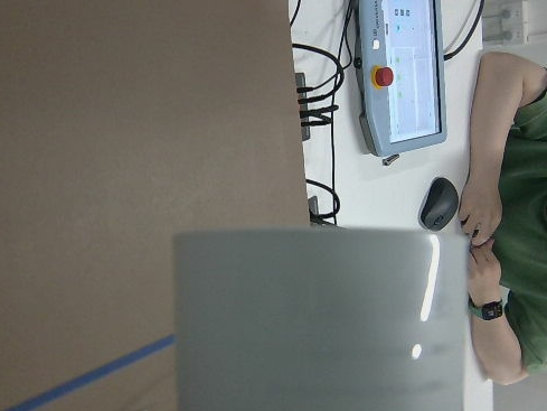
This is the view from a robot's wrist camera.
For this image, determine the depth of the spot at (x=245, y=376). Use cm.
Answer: It's 11.1cm away.
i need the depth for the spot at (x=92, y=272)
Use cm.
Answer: I'd estimate 42.4cm.
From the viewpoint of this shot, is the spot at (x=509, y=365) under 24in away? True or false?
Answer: false
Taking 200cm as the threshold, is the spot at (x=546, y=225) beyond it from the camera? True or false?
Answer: false
